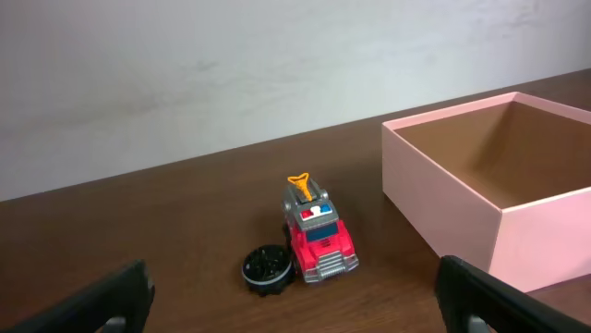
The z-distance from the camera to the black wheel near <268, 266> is 30.5 cm.
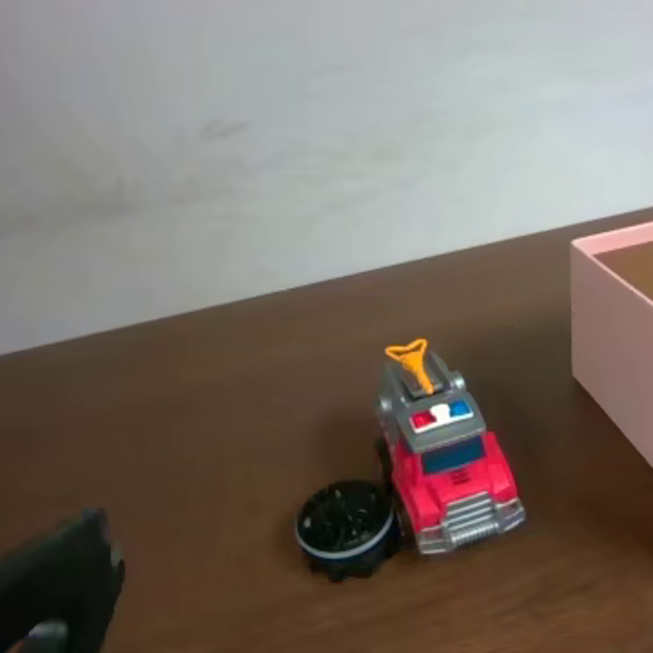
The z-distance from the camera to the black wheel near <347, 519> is 30.6 cm.
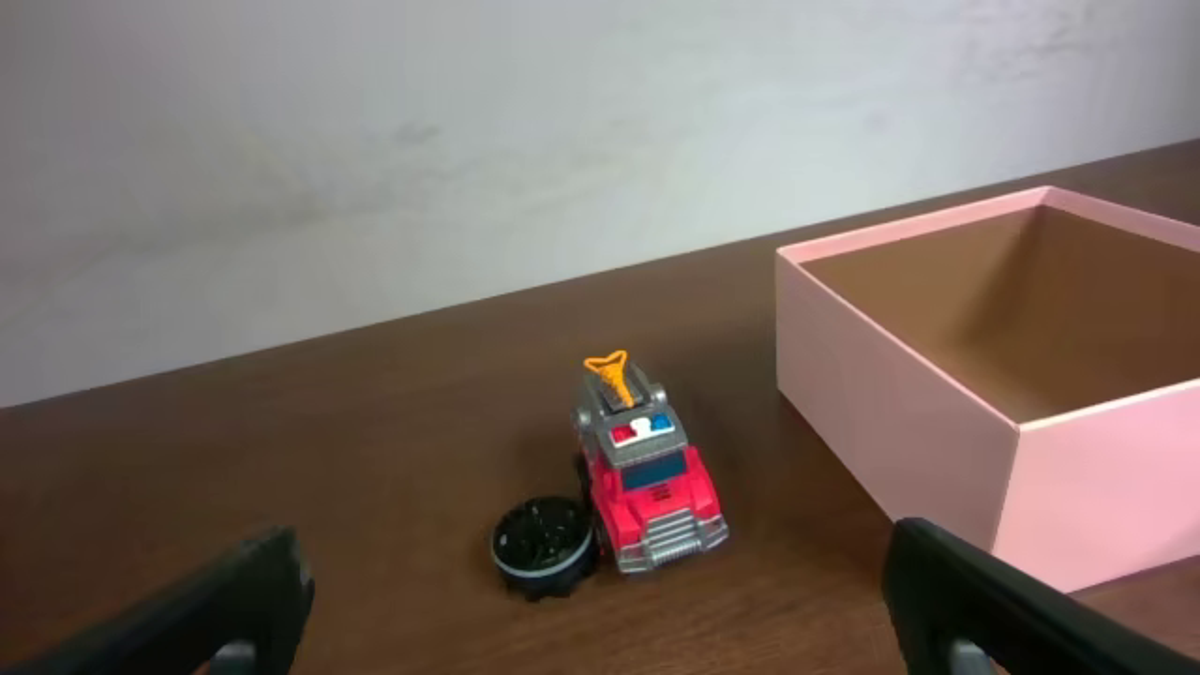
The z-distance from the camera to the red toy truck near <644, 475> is 28.6 cm.
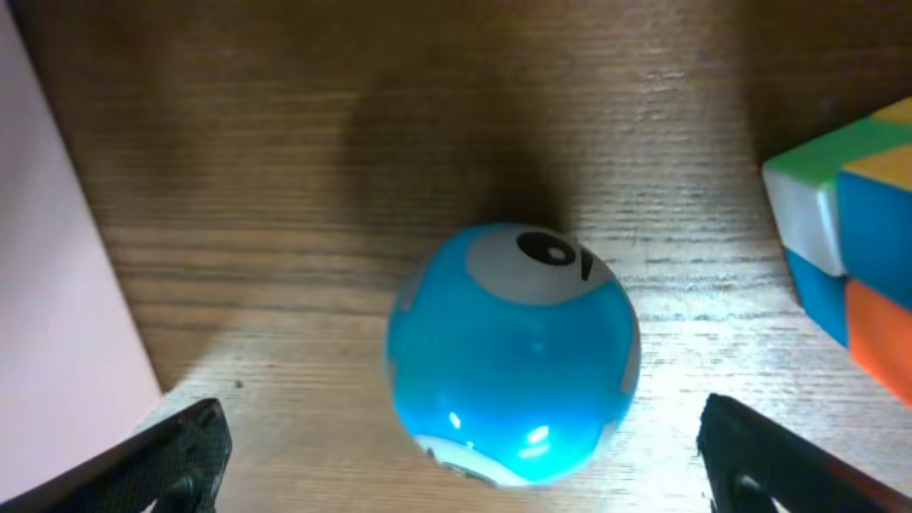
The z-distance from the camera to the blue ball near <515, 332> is 8.8 cm.
